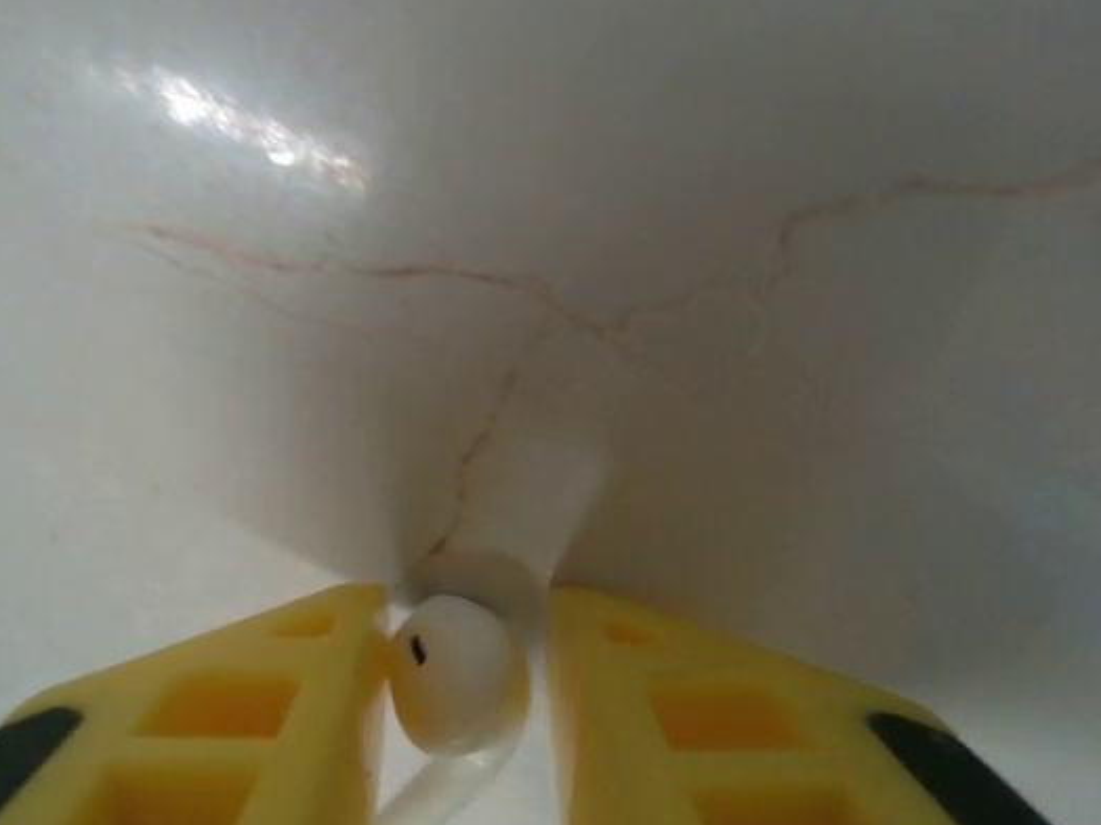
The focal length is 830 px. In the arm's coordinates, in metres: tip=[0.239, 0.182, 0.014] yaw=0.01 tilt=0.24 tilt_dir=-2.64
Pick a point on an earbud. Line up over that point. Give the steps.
Earbud: at (454, 662)
Where the gripper would land: (470, 622)
Gap right in the picture ≈ 0.000 m
Gap up in the picture ≈ 0.004 m
Picture right, in the arm's axes = (cos(yaw), sin(yaw)) = (cos(0.01), sin(0.01)) = (1.000, 0.010)
Picture up, in the arm's axes = (-sin(yaw), cos(yaw)) = (-0.010, 1.000)
Move = gap right * picture right + gap up * picture up = 0.000 * (1.000, 0.010) + 0.004 * (-0.010, 1.000) = (0.000, 0.004) m
New position = tip + move = (0.239, 0.182) + (0.000, 0.004) = (0.239, 0.186) m
Length of the move = sqrt(0.000^2 + 0.004^2) = 0.004 m
Lined up before moving (within 0.02 m)? 0.004 < 0.02, so yes
